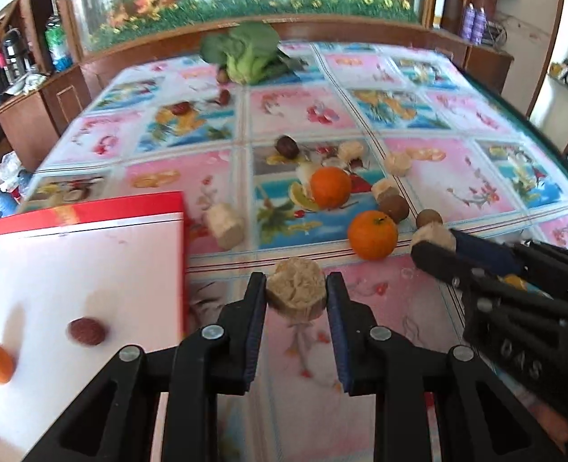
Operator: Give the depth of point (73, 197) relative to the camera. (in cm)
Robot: 24.3 centimetres
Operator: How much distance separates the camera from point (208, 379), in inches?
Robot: 2.5 inches
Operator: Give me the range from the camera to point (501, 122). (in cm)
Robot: 33.9 centimetres
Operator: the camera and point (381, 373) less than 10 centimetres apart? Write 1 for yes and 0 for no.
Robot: 1
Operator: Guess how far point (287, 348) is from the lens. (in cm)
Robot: 15.8 centimetres
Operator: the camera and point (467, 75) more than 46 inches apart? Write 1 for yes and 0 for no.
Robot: 0
